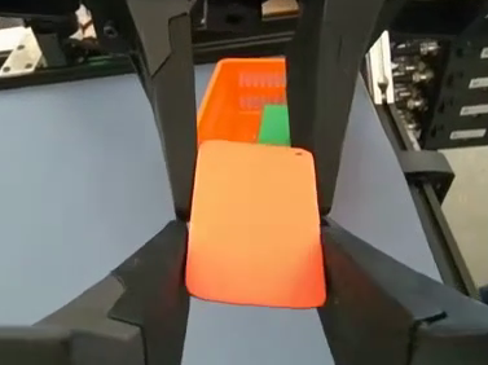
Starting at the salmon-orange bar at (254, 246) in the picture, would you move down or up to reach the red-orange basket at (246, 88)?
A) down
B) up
B
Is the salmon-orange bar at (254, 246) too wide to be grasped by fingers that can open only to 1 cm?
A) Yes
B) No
A
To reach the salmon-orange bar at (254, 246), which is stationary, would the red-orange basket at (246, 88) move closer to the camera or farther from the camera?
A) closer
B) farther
A
